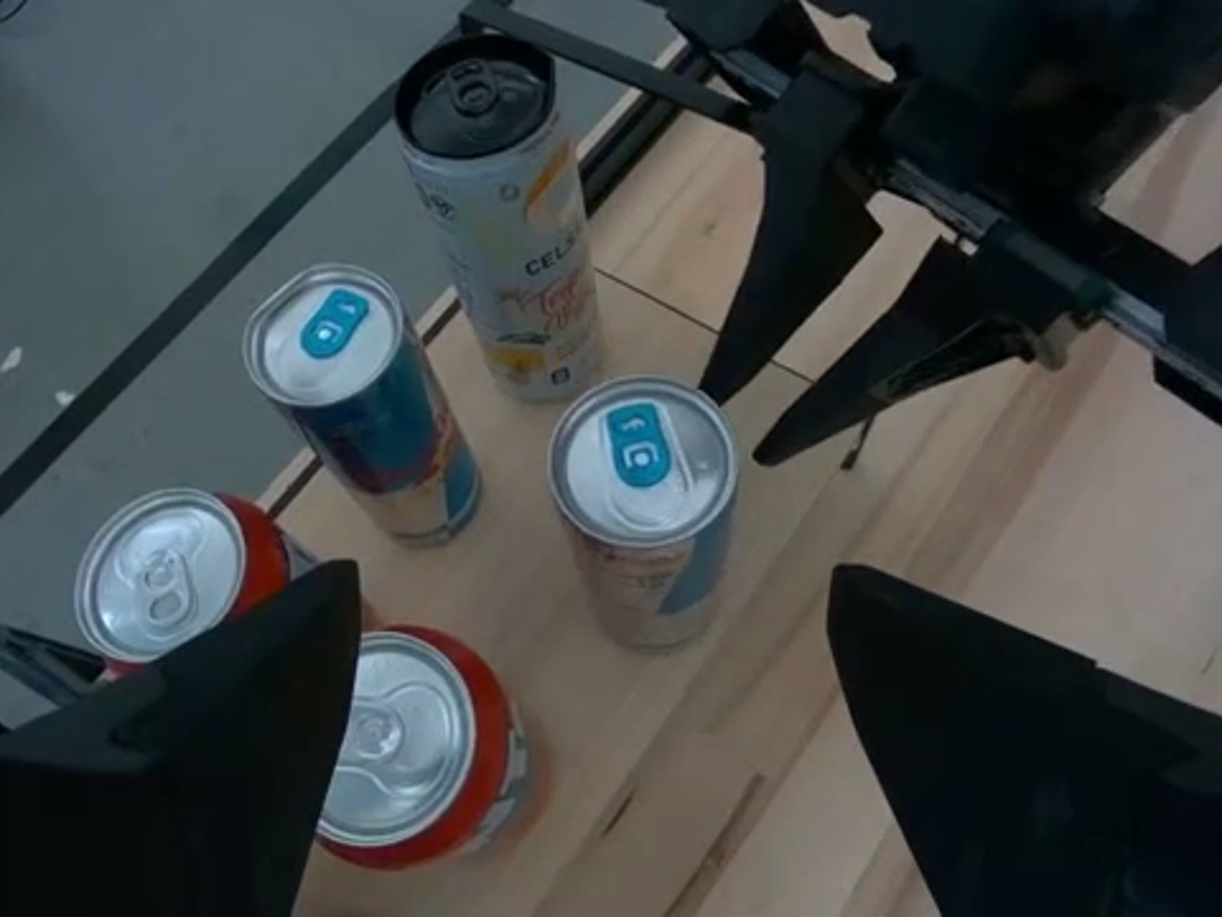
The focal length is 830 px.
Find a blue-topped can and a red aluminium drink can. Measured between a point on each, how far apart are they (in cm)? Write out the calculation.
Blue-topped can: pixel (339, 368), depth ≈ 25.2 cm
Red aluminium drink can: pixel (428, 793), depth ≈ 20.5 cm
Offset in the image plane ≈ 11.6 cm
Depth offset = 25.2 - 20.5 = 4.7 cm
Straight-line distance = sqrt(offset in the image plane^2 + depth offset^2) = sqrt(11.6^2 + 4.7^2) = 12.5 cm
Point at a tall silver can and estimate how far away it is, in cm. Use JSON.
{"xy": [487, 141], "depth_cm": 25.7}
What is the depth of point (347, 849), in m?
0.21
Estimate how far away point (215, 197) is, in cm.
174.7
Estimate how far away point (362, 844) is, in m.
0.21
